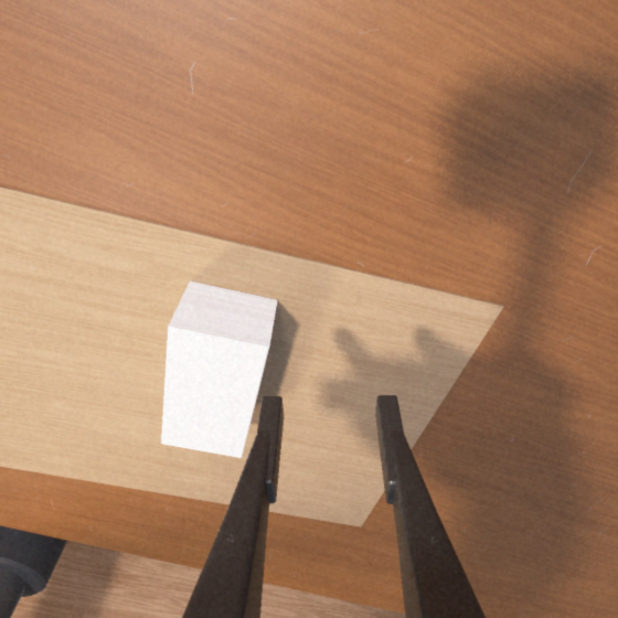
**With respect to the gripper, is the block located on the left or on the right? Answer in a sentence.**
To center on the block, the arm must translate left.

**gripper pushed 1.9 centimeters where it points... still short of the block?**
Yes.

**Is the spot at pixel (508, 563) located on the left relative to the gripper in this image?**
No.

